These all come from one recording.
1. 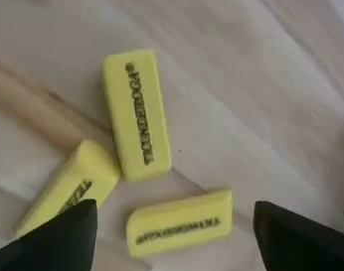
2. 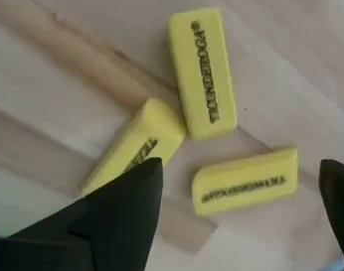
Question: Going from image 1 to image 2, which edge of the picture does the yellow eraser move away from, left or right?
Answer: left

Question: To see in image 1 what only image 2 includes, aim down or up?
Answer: down

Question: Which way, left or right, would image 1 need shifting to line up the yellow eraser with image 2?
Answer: right

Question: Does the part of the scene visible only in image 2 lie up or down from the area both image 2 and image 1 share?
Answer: down

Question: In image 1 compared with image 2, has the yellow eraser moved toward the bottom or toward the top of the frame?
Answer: toward the bottom

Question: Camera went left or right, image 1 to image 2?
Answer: left

